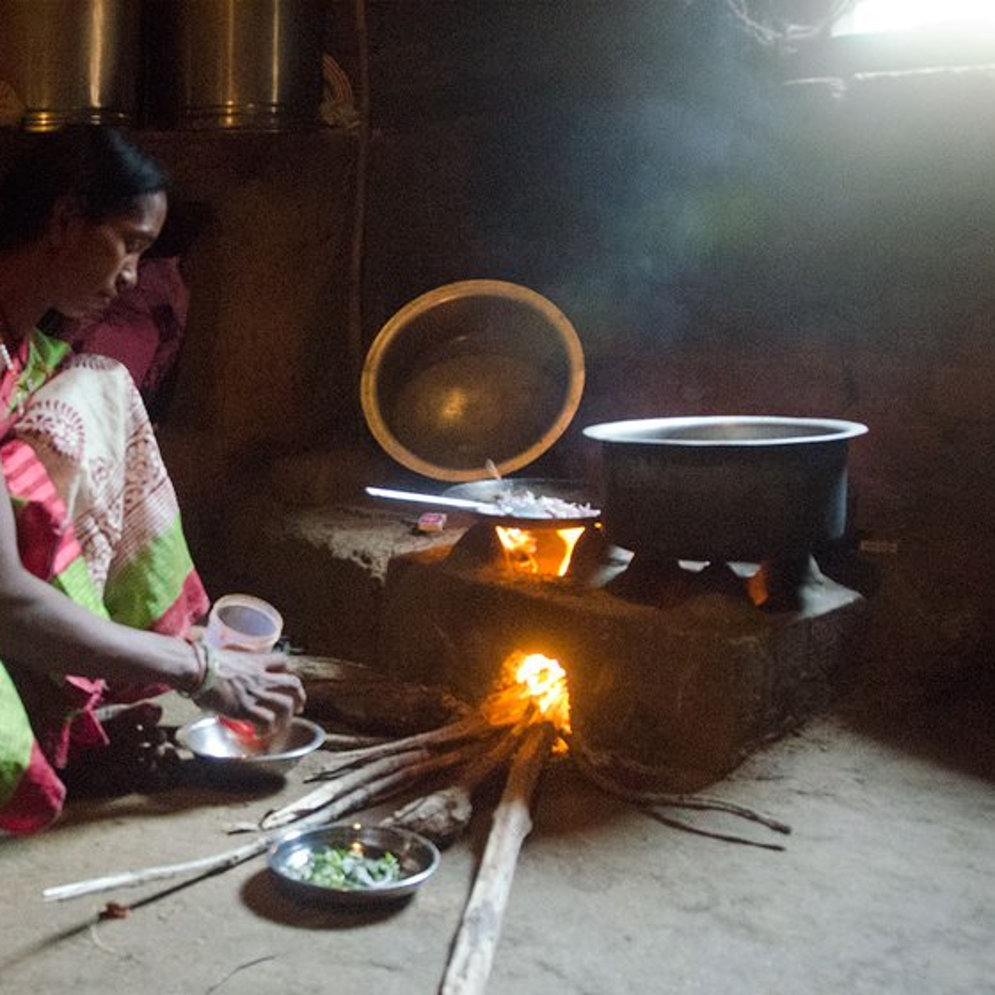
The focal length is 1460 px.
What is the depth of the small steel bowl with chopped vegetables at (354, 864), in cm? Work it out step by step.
Endpoints: (267, 861), (438, 868)
Actual size ≈ 27.9 cm
Size in the image = √((438 − 267)² + (868 − 861)²) = 171 px
Distance from the camera = focal length × actual size / size in the image = 1460 × 27.9 / 171 = 238.2 cm
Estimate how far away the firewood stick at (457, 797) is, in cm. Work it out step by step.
Endpoints: (393, 824), (516, 740)
Actual size ≈ 25.9 cm
Size in the image = √((516 − 393)² + (824 − 740)²) = 149 px
Distance from the camera = focal length × actual size / size in the image = 1460 × 25.9 / 149 = 253.8 cm
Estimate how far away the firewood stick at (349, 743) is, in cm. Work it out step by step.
Endpoints: (323, 734), (389, 740)
Actual size ≈ 13.8 cm
Size in the image = √((389 − 323)² + (740 − 734)²) = 66 px
Distance from the camera = focal length × actual size / size in the image = 1460 × 13.8 / 66 = 305.3 cm
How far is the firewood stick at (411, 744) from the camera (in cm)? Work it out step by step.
Endpoints: (308, 778), (493, 727)
Actual size ≈ 38.4 cm
Size in the image = √((493 − 308)² + (778 − 727)²) = 192 px
Distance from the camera = focal length × actual size / size in the image = 1460 × 38.4 / 192 = 292.0 cm
